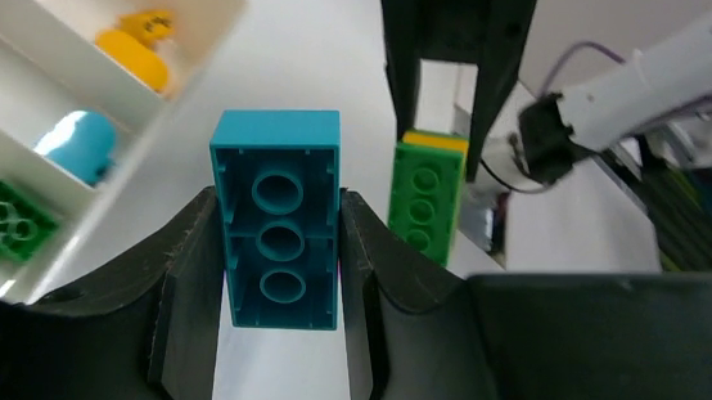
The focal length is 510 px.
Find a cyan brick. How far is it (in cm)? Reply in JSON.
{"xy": [275, 215], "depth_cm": 13.3}
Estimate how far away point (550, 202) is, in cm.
80.9
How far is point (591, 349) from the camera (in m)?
0.031
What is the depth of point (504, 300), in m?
0.033
